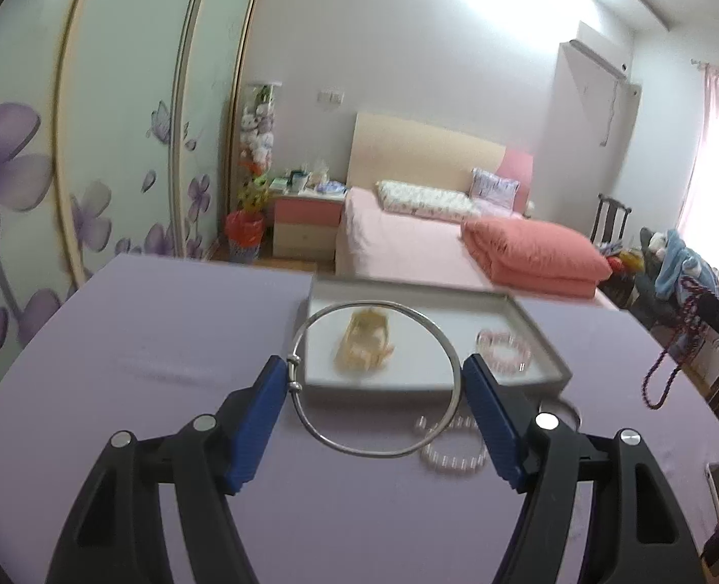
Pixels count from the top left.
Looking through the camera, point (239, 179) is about one hundred ninety-six centimetres away.
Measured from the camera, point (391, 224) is one hundred sixty-seven centimetres away.
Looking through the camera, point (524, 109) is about one hundred ninety-three centimetres away.
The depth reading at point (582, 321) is fifty-one centimetres.
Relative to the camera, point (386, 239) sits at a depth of one hundred forty-eight centimetres.
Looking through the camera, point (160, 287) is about forty centimetres away.
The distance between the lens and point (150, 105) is eighty-seven centimetres.
